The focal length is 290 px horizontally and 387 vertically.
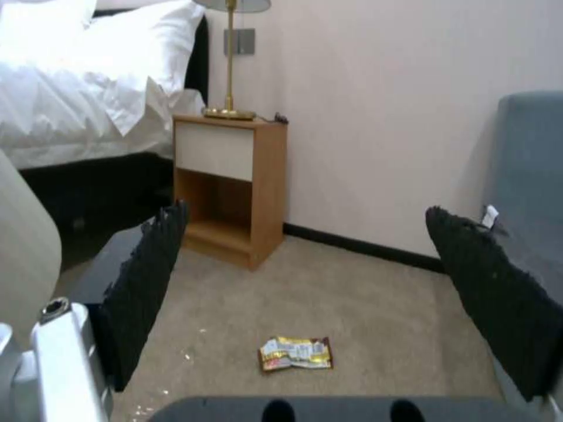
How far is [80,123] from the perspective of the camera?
842mm

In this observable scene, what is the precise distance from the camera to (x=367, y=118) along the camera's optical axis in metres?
1.250

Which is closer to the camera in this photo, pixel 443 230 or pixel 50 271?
pixel 443 230

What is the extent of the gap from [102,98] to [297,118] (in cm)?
79.9

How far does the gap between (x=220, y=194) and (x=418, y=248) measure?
0.954 meters

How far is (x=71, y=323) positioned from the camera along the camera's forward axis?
0.217 feet

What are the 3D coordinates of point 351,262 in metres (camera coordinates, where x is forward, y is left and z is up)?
(1.250, -0.306, -0.168)

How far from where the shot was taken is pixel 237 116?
112.7 centimetres

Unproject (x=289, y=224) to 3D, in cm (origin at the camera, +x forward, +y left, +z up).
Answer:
(145.6, -3.9, -4.9)

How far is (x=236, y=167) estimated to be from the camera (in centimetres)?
107.7

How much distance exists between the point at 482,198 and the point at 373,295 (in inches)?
20.36

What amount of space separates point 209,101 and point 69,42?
30.16 inches

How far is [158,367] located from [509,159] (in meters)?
1.182

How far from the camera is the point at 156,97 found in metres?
1.007

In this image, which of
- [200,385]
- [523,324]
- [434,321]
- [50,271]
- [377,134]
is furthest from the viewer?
[377,134]

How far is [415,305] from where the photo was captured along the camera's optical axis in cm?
101.9

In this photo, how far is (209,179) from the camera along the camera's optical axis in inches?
54.92

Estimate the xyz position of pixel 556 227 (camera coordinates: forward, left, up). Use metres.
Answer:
(0.765, -0.739, -0.032)

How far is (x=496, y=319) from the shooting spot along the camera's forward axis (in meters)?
0.086

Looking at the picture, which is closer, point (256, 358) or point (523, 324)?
point (523, 324)

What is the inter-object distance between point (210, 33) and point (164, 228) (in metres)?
1.576

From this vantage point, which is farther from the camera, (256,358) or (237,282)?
(237,282)

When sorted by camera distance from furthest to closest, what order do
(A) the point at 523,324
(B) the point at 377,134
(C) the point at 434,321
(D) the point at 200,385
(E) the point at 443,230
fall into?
1. (B) the point at 377,134
2. (C) the point at 434,321
3. (D) the point at 200,385
4. (E) the point at 443,230
5. (A) the point at 523,324
